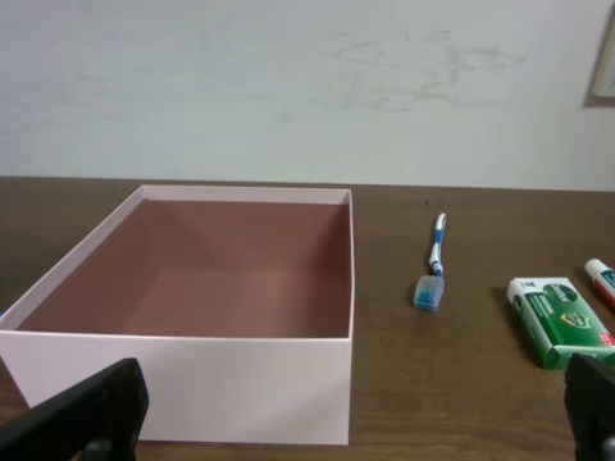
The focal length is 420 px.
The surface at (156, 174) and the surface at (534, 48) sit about 22.1in from each other.
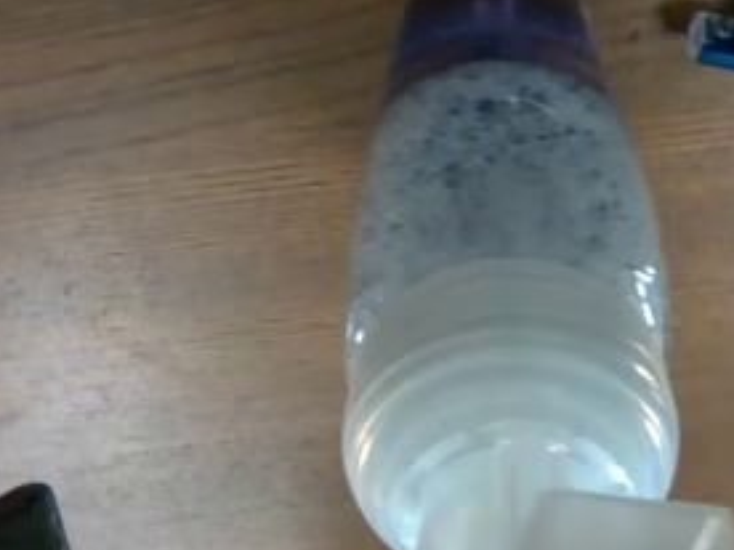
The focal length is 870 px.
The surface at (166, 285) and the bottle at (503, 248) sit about 6.5in from each other.
